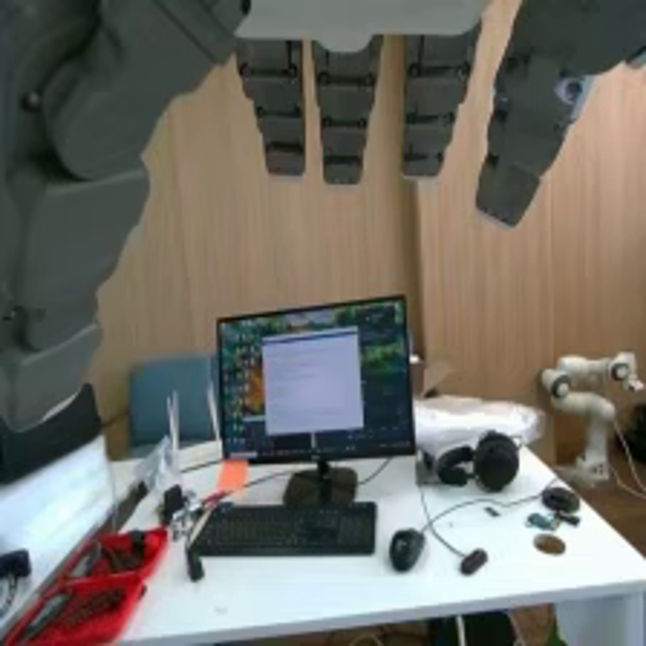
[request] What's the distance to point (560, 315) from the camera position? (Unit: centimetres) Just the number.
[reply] 265.8
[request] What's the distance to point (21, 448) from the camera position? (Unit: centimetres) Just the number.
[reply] 105.1
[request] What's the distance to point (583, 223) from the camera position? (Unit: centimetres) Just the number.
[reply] 264.3
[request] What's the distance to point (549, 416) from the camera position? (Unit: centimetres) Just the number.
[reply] 262.7
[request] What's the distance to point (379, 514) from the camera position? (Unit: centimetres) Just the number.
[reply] 99.4
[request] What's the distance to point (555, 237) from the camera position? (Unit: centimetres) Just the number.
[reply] 262.9
